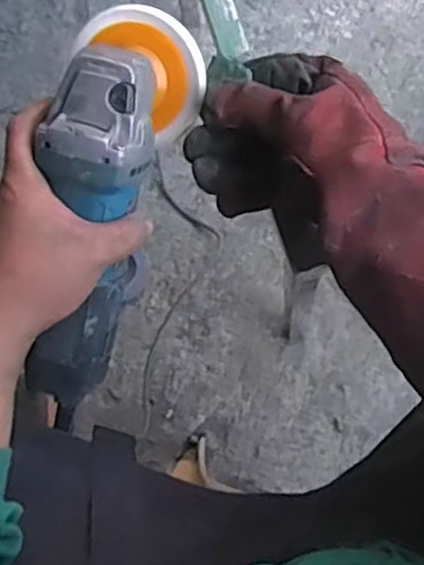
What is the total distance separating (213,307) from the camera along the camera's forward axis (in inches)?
38.96

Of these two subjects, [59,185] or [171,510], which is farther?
[171,510]

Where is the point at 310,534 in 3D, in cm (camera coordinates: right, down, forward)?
(6.7, 16.7, 48.2)

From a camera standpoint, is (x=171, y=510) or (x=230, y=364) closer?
(x=171, y=510)

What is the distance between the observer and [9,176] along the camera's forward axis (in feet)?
1.392

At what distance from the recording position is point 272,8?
1.051m

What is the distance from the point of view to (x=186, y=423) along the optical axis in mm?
971

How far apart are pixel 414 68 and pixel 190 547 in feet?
2.717

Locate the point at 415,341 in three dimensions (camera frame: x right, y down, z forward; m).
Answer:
(0.114, 0.033, 0.383)

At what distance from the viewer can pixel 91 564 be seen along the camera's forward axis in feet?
1.466

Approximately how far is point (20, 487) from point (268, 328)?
56.6cm

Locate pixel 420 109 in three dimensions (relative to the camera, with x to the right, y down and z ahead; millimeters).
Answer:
(324, -269, 1025)

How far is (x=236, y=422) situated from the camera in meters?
0.972

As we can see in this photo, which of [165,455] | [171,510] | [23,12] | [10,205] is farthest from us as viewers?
[23,12]

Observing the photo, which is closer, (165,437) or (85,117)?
(85,117)

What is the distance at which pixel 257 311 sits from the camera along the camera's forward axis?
0.986 m

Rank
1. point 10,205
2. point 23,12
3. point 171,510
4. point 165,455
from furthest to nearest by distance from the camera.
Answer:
1. point 23,12
2. point 165,455
3. point 171,510
4. point 10,205

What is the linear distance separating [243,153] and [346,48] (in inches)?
26.83

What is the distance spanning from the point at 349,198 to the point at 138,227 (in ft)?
0.444

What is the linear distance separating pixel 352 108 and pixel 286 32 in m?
0.715

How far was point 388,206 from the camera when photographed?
383 millimetres

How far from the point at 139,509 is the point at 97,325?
120 millimetres

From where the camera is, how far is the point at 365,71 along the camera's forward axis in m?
1.040
